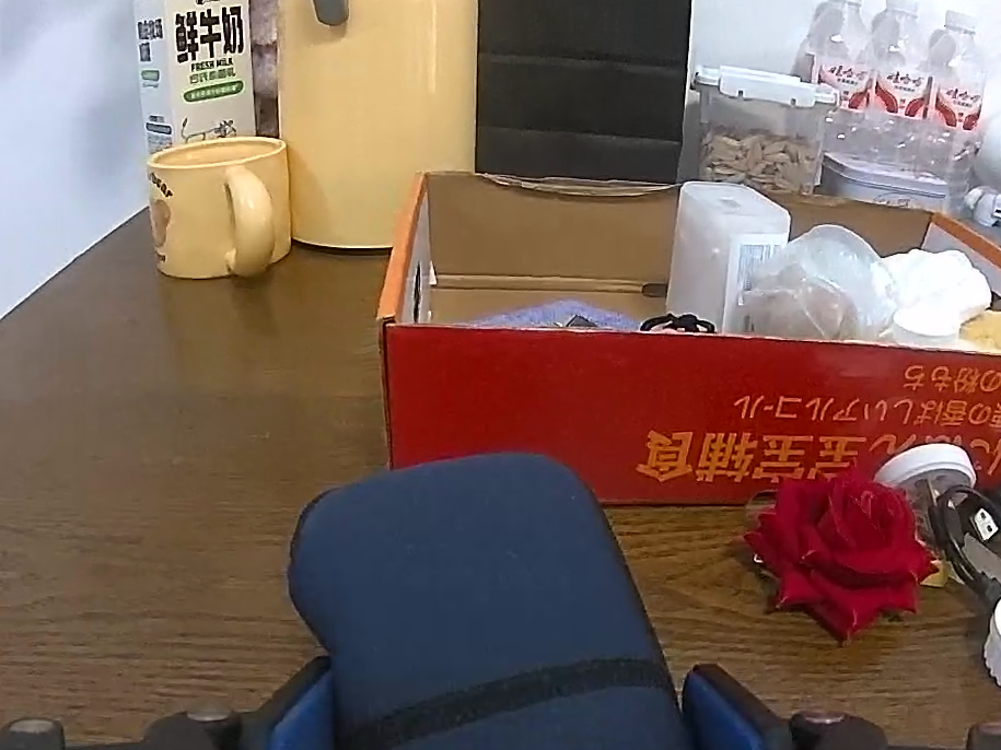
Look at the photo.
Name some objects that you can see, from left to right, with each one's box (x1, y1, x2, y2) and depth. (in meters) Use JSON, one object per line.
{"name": "yellow mug", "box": [148, 137, 291, 279], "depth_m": 0.466}
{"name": "clear plastic food container", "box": [695, 67, 838, 194], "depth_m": 0.614}
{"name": "red rose flower", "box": [744, 471, 936, 640], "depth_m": 0.244}
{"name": "white plastic cap", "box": [874, 442, 976, 489], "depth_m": 0.270}
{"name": "white plastic cap", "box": [889, 304, 961, 349], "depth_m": 0.320}
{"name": "plastic water bottle", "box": [926, 11, 987, 177], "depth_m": 0.655}

